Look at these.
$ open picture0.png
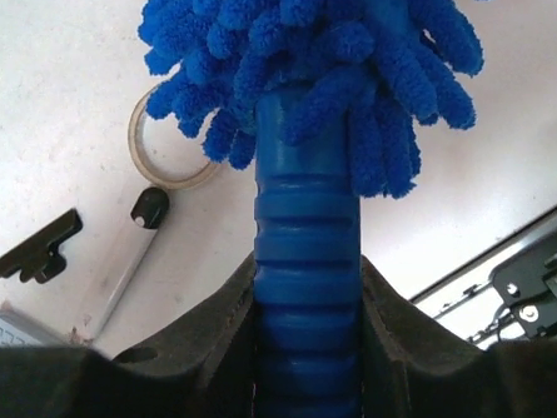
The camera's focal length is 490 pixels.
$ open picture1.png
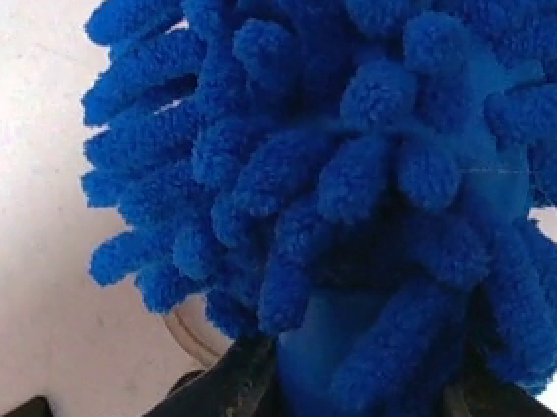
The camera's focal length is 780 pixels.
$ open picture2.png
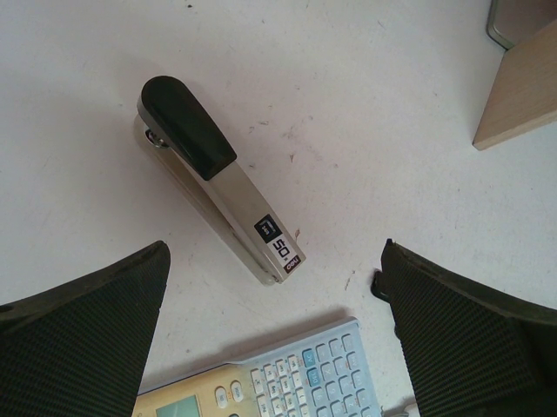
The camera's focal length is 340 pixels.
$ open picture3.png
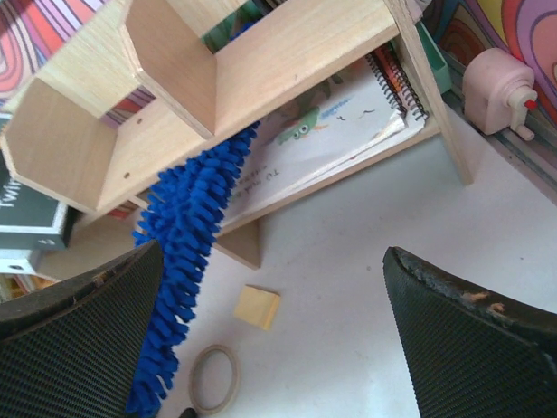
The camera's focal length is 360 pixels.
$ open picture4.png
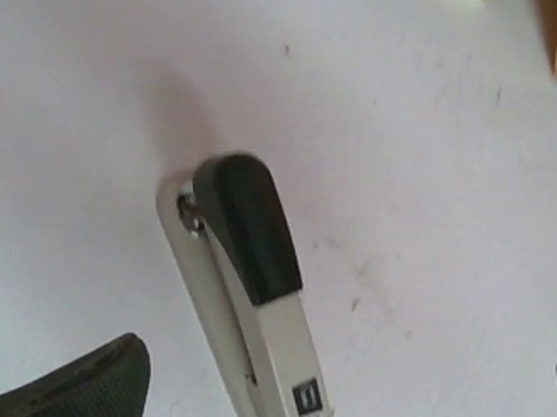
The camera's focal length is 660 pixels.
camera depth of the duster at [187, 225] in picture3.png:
0.326 m
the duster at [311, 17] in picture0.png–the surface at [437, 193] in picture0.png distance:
0.290 m
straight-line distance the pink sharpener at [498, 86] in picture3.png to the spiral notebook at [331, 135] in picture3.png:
0.198 m
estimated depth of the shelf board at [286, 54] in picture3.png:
0.335 m
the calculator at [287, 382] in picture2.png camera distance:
0.223 m
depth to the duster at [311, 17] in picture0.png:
0.098 m
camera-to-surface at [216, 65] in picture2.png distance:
0.270 m
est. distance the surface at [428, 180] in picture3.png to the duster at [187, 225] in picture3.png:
0.321 m
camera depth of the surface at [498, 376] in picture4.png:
0.392 m
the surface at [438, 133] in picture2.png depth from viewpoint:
0.337 m
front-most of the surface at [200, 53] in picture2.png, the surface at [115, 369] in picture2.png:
The surface at [115, 369] in picture2.png
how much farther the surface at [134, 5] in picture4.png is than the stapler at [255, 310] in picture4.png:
0.066 m
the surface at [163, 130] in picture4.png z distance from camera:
0.331 m
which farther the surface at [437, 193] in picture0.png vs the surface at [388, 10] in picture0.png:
The surface at [437, 193] in picture0.png
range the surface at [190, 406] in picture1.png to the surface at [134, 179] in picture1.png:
0.035 m
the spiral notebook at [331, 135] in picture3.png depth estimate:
0.409 m
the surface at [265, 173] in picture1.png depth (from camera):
0.098 m
